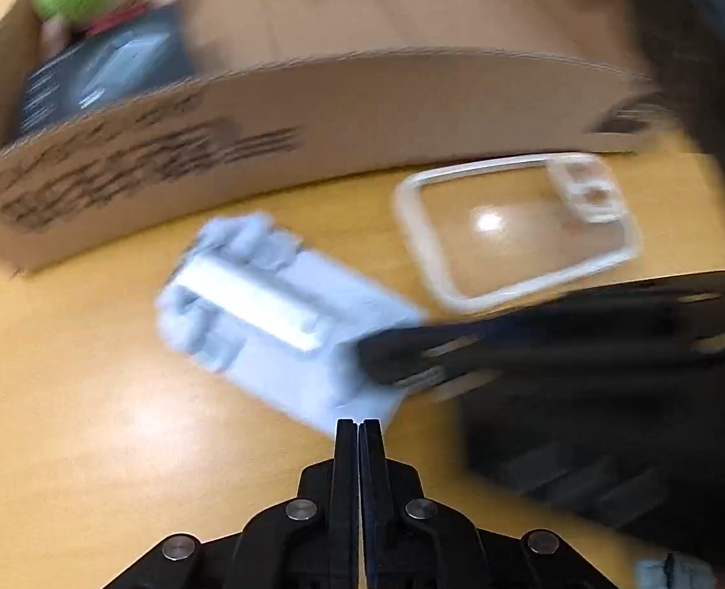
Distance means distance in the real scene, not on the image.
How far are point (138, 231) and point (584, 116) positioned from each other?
0.796ft

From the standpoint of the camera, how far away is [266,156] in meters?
0.152

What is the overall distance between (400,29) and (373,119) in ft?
0.456

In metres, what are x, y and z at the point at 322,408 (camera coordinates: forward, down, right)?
(0.140, 0.042, -0.015)

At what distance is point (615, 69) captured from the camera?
0.136 meters

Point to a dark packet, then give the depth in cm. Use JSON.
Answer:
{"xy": [109, 73], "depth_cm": 13.6}

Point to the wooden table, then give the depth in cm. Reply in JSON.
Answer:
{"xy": [39, 398], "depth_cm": 14.4}

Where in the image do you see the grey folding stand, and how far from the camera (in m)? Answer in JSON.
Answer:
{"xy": [268, 309], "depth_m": 0.137}

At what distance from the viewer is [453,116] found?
0.157 metres

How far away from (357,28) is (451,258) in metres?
0.173

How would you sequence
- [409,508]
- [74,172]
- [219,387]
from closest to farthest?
1. [409,508]
2. [74,172]
3. [219,387]

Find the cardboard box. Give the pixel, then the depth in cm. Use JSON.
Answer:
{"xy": [294, 99], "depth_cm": 12.1}

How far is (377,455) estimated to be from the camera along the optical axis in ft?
0.313

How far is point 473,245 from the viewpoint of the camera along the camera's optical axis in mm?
187

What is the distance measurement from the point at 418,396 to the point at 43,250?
0.197 metres

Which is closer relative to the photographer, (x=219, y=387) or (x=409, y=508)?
(x=409, y=508)

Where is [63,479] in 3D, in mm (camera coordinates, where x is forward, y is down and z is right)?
(136, 89, -150)

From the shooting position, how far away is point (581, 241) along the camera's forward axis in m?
0.198

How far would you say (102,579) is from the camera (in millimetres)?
123

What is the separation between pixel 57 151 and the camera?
0.317 ft
